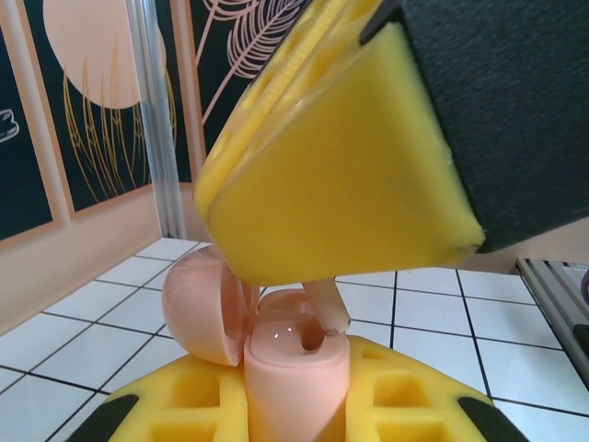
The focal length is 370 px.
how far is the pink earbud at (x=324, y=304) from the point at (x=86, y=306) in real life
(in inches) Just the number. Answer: 23
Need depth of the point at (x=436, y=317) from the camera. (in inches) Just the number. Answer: 20
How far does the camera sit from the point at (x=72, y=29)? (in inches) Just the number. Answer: 23
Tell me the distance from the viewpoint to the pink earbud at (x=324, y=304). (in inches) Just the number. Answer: 3
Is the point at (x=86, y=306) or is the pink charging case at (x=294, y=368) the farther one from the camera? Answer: point at (x=86, y=306)
